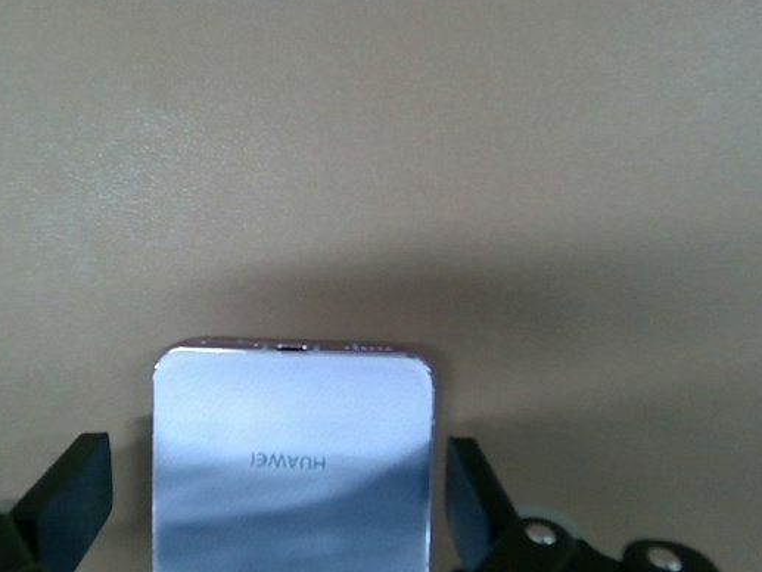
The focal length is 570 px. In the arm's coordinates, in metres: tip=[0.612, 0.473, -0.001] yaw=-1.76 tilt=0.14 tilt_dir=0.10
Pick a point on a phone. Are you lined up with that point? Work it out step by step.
Phone: pixel (294, 447)
Where the gripper would land: (284, 451)
Error right in the image ~ 0.004 m
Error up in the image ~ 0.005 m
Image right, in the arm's axes = (cos(yaw), sin(yaw)) = (cos(-1.76), sin(-1.76)) = (-0.188, -0.982)
Image up, in the arm's axes = (-sin(yaw), cos(yaw)) = (0.982, -0.188)
Move = error right * image right + error up * image up = 0.004 * (-0.188, -0.982) + 0.005 * (0.982, -0.188) = (0.004, -0.005) m
New position = tip + move = (0.612, 0.473) + (0.004, -0.005) = (0.616, 0.468) m
Distance to move = sqrt(0.004**2 + (-0.005)**2) = 0.006 m
Lined up (within 0.02 m)? 0.006 < 0.02, so yes
